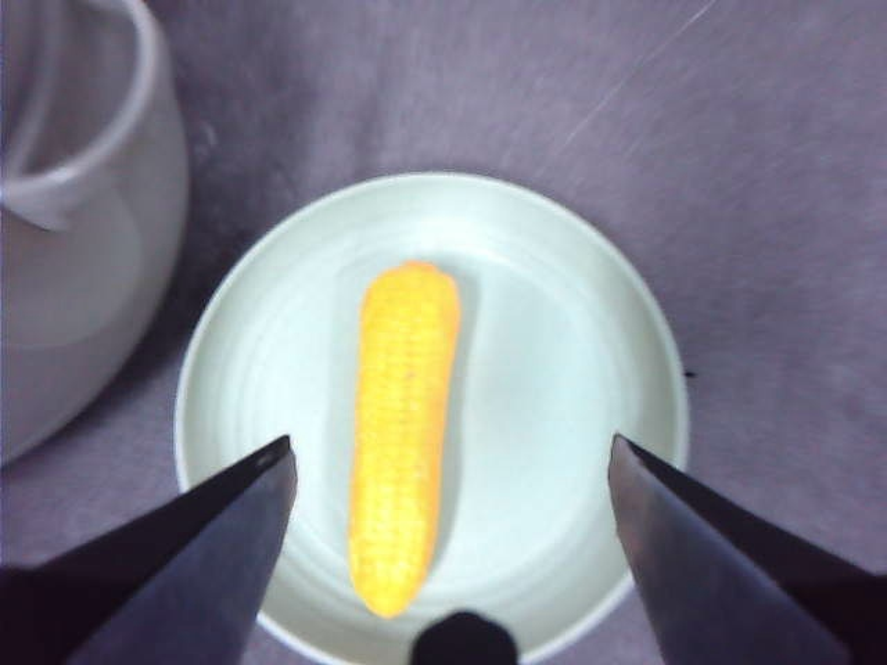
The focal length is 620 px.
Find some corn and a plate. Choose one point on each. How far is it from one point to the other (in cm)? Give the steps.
Corn: at (410, 304), depth ≈ 24.1 cm
Plate: at (568, 360), depth ≈ 27.1 cm
Gap across the image ≈ 7.1 cm
Depth gap = 27.1 − 24.1 = 3.0 cm
Total distance = √(gap across the image² + depth gap²) = √(7.1² + 3.0²) = 7.7 cm
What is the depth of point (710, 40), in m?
0.314
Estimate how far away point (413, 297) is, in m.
0.242
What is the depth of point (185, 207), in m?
0.259
